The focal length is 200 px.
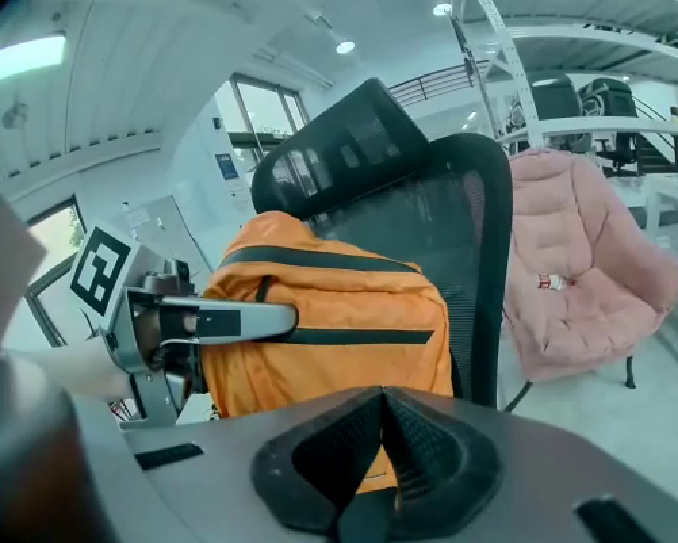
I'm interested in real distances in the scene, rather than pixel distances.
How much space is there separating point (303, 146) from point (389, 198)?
190mm

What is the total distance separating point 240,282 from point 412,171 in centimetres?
27.3

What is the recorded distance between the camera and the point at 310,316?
164mm

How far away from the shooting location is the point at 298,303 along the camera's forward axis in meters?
0.167

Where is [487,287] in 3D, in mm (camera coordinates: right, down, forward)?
(203, 20, 235)

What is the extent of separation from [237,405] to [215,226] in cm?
289.2

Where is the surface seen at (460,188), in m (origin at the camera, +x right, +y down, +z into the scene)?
(0.165, -0.120, 0.246)

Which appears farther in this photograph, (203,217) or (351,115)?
(203,217)

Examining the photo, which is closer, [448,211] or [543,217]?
[448,211]

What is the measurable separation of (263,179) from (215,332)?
0.357m

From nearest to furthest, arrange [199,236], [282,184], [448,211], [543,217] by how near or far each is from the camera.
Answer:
[448,211] < [282,184] < [543,217] < [199,236]

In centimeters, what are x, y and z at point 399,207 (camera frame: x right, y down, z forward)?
(9.5, -10.4, 31.5)

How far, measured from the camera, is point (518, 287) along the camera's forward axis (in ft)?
1.515

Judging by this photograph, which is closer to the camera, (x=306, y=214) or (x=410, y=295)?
(x=410, y=295)

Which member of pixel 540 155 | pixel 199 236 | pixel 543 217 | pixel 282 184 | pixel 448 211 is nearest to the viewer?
pixel 448 211

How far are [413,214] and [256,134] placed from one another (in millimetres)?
4869

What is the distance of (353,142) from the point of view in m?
0.304

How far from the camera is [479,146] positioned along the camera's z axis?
0.214m

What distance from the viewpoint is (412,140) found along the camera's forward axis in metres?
0.249

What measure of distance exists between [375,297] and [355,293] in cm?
1.8

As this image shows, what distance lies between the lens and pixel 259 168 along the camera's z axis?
1.332 ft

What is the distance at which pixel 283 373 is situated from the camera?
0.499 feet

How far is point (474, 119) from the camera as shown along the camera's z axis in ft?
14.720
